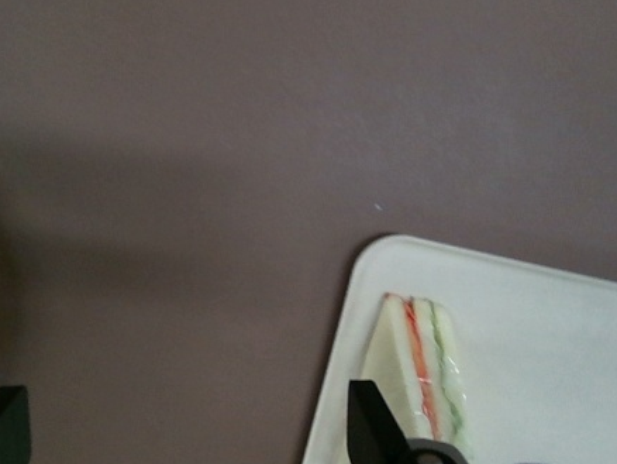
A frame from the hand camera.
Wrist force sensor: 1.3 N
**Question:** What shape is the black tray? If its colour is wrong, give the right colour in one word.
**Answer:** White

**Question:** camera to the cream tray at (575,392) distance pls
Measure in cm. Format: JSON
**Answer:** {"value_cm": 44.7}

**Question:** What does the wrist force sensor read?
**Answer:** The wrist force sensor reads 1.3 N.

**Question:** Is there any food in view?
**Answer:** Yes, a wrapped sandwich.

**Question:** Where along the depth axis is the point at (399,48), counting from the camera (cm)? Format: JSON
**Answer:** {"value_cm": 38.3}

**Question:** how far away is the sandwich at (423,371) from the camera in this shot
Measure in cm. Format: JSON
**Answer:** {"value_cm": 42.1}

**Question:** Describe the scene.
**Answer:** A pale tray with rounded corners lies on a plain brownish-grey surface, reaching out of view at the lower right. A wedge-shaped sandwich in clear wrap, with red and green layers, sits near its left edge. Dark gripper parts show along the bottom of the view.

